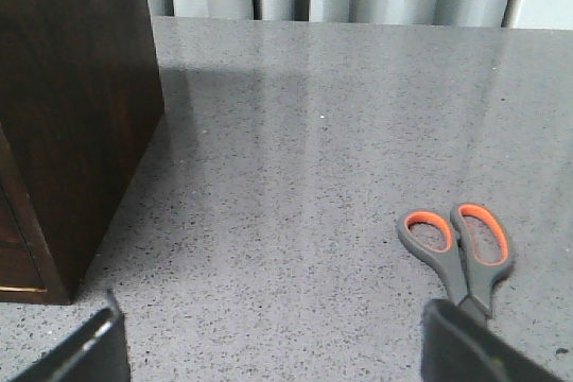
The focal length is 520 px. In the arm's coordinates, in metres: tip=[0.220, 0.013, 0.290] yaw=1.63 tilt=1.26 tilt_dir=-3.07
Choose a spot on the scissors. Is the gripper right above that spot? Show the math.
Scissors: at (468, 277)
Going straight down, the gripper lands: below the picture
Offset right in the picture ≈ 0.125 m
Offset up in the picture ≈ 0.167 m
Picture right, in the arm's axes = (cos(yaw), sin(yaw)) = (cos(1.63), sin(1.63)) = (-0.059, 0.998)
Picture up, in the arm's axes = (-sin(yaw), cos(yaw)) = (-0.998, -0.059)
Move = offset right × picture right + offset up × picture up = 0.125 × (-0.059, 0.998) + 0.167 × (-0.998, -0.059) = (-0.174, 0.115) m
Target = tip + move = (0.220, 0.013) + (-0.174, 0.115) = (0.046, 0.128) m
Distance to move = √((-0.174)² + 0.115²) = 0.209 m
Lined up (within 0.02 m)? 0.209 ≥ 0.02, so no
